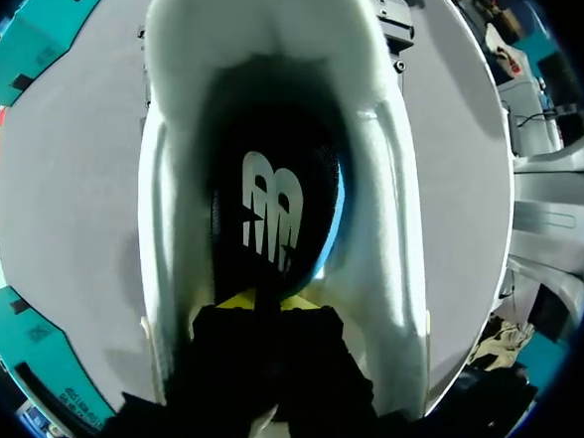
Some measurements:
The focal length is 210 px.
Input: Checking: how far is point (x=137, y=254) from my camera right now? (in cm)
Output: Depth: 13 centimeters.
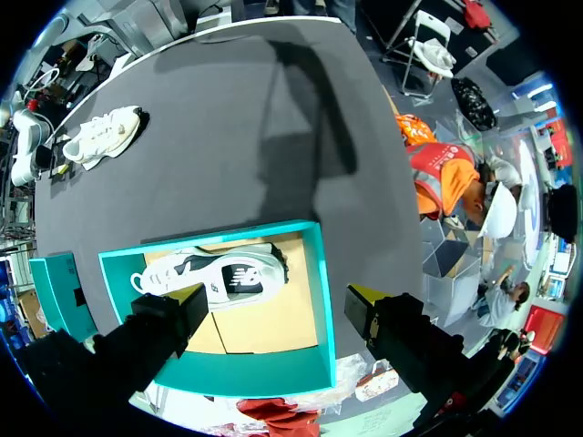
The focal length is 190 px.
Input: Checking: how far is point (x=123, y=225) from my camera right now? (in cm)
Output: Depth: 35 centimeters.
